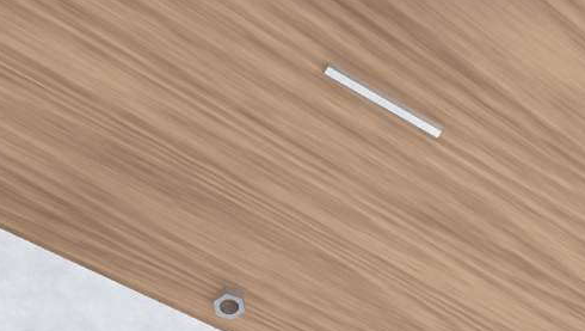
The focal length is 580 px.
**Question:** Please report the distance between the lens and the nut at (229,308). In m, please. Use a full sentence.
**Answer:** Seen from the camera, the nut at (229,308) lies at a depth of 0.261 m.

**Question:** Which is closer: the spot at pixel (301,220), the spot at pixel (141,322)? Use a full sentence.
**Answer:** Comparing how far the spot at pixel (301,220) and the spot at pixel (141,322) are from the camera, the nearer is the spot at pixel (301,220).

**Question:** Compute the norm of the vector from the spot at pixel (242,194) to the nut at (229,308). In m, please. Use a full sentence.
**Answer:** From the spot at pixel (242,194) to the nut at (229,308) it is 0.059 m.

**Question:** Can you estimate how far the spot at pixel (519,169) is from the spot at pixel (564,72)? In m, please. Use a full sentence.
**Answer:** A string stretched from the spot at pixel (564,72) to the spot at pixel (519,169) would measure 0.041 m.

